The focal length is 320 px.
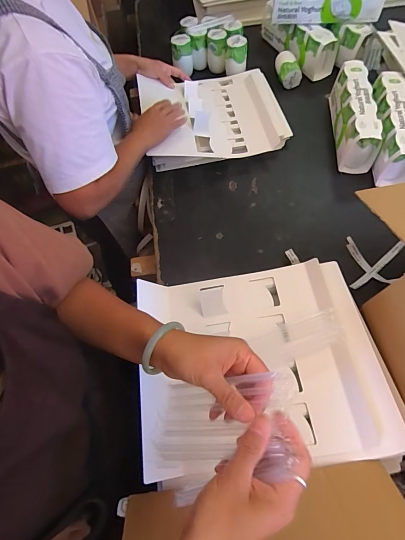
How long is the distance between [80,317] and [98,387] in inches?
4.87

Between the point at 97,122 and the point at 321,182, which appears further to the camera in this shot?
the point at 321,182

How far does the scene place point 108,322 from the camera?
36.5 centimetres

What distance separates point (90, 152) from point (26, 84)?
0.386 feet

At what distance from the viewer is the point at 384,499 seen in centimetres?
35.2

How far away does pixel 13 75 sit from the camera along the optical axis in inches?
17.00

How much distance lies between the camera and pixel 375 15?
0.825 metres

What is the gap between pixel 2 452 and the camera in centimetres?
22.4

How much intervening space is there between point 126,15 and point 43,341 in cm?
139.0

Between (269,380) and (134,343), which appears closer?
(269,380)

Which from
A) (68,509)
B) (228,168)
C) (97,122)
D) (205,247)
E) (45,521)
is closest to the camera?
(45,521)

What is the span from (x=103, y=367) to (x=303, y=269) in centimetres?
33.8

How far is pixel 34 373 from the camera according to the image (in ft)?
0.890

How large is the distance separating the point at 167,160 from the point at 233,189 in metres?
0.171

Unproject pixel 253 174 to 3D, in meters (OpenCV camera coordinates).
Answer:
(0.121, -0.225, 0.754)

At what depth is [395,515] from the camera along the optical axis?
1.106ft

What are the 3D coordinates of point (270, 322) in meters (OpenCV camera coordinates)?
(0.105, 0.081, 0.497)

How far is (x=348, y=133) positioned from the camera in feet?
2.298

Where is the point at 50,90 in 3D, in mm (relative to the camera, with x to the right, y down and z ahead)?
(-216, -255, 458)

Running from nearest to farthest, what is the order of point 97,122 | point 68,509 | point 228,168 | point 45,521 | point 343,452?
point 45,521, point 68,509, point 343,452, point 97,122, point 228,168

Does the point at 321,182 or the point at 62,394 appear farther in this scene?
the point at 321,182

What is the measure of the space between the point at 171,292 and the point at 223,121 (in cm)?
49.6

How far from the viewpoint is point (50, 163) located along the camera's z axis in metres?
0.503
